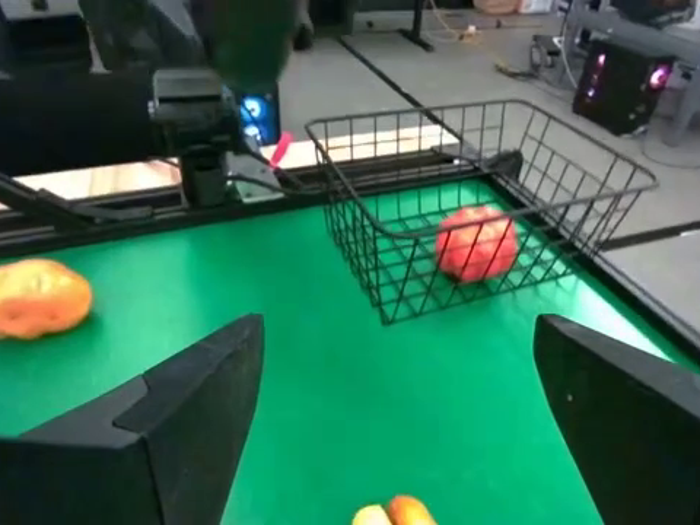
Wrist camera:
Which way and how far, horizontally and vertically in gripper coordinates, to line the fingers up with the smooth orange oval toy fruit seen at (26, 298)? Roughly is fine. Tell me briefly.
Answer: Move the gripper 0.28 meters left and 0.10 meters down.
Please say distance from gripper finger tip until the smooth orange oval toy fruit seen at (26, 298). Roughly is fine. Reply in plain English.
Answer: Straight-line range from the fingertips to the smooth orange oval toy fruit seen at (26, 298): 0.39 meters.
